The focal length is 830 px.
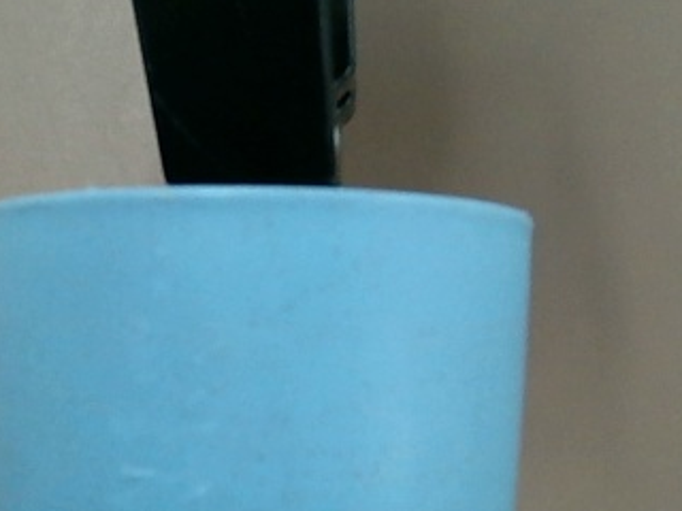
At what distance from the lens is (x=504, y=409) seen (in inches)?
4.33

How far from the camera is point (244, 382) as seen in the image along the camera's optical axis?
8.9 cm

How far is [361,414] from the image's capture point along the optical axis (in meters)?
0.09

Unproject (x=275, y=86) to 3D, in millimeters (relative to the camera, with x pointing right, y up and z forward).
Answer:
(-12, 32, 155)

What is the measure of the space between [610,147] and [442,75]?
0.10 meters

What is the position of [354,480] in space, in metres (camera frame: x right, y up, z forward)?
(0.001, -0.025, 0.093)

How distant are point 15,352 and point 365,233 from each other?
4.5 centimetres

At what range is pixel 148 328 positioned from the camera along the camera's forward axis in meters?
0.09

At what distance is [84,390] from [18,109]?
378 millimetres

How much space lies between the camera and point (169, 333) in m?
0.09

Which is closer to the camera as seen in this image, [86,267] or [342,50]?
[86,267]

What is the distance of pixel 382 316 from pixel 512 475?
0.04 m

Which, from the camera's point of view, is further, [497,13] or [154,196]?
[497,13]

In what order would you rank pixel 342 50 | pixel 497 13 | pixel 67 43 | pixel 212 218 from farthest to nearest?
pixel 497 13, pixel 67 43, pixel 342 50, pixel 212 218

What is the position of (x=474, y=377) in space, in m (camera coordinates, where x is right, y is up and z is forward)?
(0.016, -0.015, 0.103)

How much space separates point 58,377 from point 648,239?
1.366 ft

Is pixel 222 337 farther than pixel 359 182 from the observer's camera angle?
No

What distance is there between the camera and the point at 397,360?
94 mm

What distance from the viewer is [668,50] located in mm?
477

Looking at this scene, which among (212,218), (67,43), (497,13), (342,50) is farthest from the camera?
(497,13)

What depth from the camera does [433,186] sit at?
45.0 centimetres

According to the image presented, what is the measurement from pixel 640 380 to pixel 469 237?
1.253 feet

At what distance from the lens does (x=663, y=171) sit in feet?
1.53
